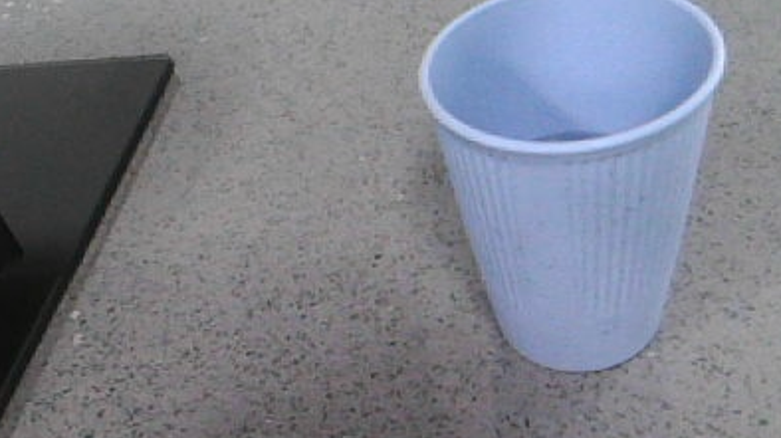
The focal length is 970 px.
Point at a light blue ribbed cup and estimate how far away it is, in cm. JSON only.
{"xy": [567, 90], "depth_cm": 31.6}
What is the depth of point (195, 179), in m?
0.439
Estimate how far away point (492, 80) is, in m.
0.309
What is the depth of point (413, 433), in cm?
31.9
